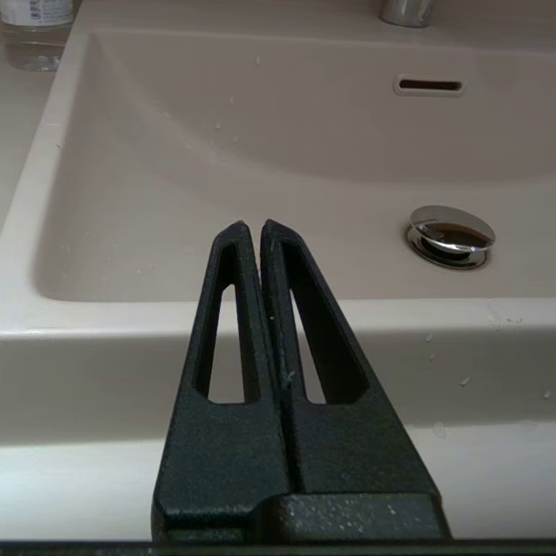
(1) In relation to the basin at pixel (234, 114), is the chrome drain plug at pixel (448, 235) right or left in the image?
Solution: Right.
(2) Where is the chrome faucet at pixel (403, 11) relative to the basin at pixel (234, 114) in the image, left or right?
Solution: Right.
(3) Assess: is the chrome drain plug at pixel (448, 235) narrow enough for a finger spread of 2 inches? Reply YES or NO.
Solution: NO.
